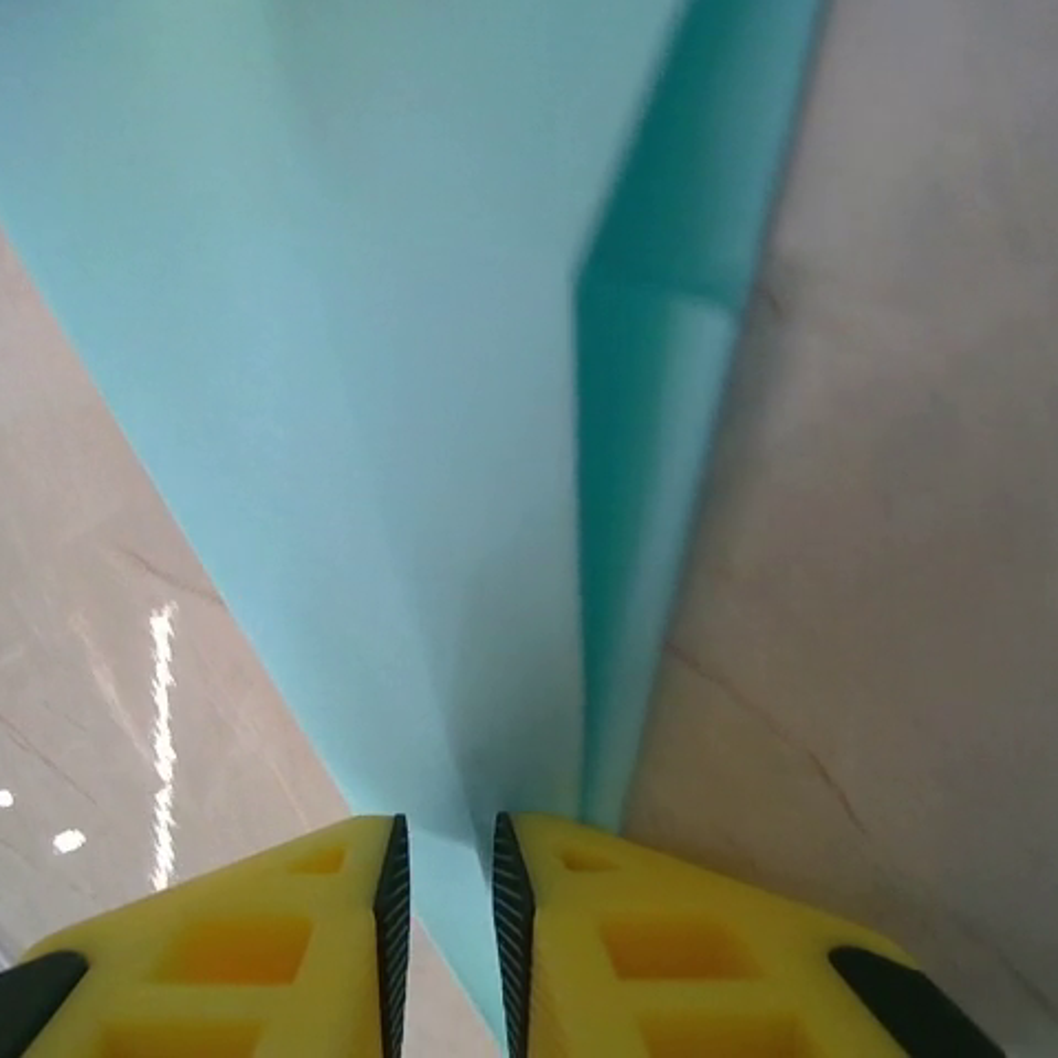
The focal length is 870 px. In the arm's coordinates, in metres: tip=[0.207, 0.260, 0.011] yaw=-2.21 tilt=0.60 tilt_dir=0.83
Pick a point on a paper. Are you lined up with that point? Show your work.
Paper: at (364, 331)
Going straight down, the gripper lands at: (480, 828)
Error right in the picture ≈ -0.011 m
Error up in the picture ≈ 0.054 m
Picture right, in the arm's axes = (cos(yaw), sin(yaw)) = (cos(-2.21), sin(-2.21)) = (-0.597, -0.803)
Picture up, in the arm's axes = (-sin(yaw), cos(yaw)) = (0.803, -0.597)
Move = error right × picture right + error up × picture up = -0.011 × (-0.597, -0.803) + 0.054 × (0.803, -0.597) = (0.050, -0.023) m
New position = tip + move = (0.207, 0.260) + (0.050, -0.023) = (0.257, 0.237) m
Length of the move = √(0.050² + (-0.023)²) = 0.055 m
Lined up (within 0.02 m)? 0.055 ≥ 0.02, so no
